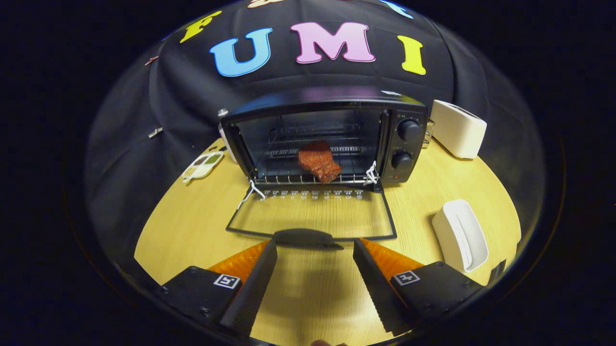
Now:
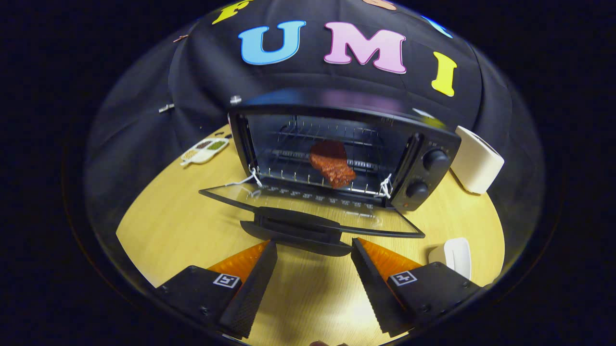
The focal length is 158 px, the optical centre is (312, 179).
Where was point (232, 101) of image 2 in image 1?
[219, 114]
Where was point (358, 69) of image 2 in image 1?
[330, 64]
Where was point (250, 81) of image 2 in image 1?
[232, 93]
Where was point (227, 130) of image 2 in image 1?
[220, 143]
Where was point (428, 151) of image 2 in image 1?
[399, 122]
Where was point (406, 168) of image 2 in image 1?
[385, 142]
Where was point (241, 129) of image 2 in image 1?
[235, 136]
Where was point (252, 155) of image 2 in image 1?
[249, 158]
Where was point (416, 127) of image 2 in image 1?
[382, 105]
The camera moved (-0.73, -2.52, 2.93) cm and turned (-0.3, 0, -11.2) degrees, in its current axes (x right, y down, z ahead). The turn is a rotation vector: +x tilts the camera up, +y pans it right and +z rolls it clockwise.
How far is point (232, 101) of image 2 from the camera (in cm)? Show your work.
Same point in image 1: (219, 114)
Lens distortion: too large to triangulate
Depth by eye ≈ 30.2 cm
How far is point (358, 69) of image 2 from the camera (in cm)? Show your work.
Same point in image 1: (330, 64)
Lens distortion: too large to triangulate
Depth by eye ≈ 48.2 cm
